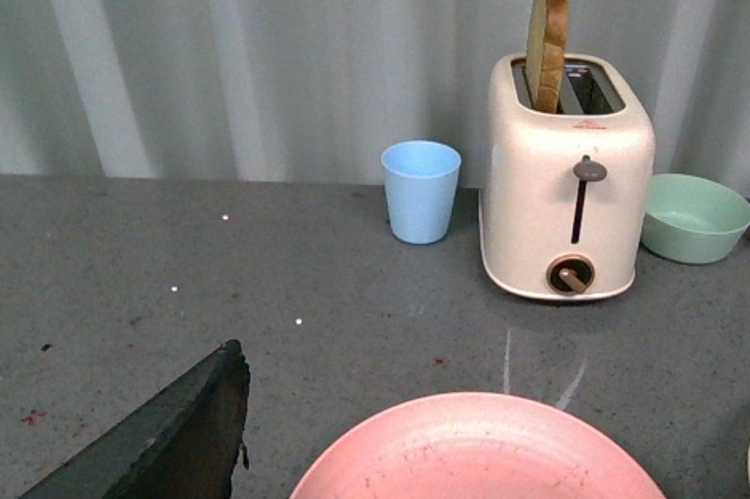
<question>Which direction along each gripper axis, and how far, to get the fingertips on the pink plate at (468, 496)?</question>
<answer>0.2 cm to the right / 27.2 cm down / 18.3 cm forward.</answer>
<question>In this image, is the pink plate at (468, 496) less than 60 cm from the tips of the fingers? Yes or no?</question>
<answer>Yes.</answer>
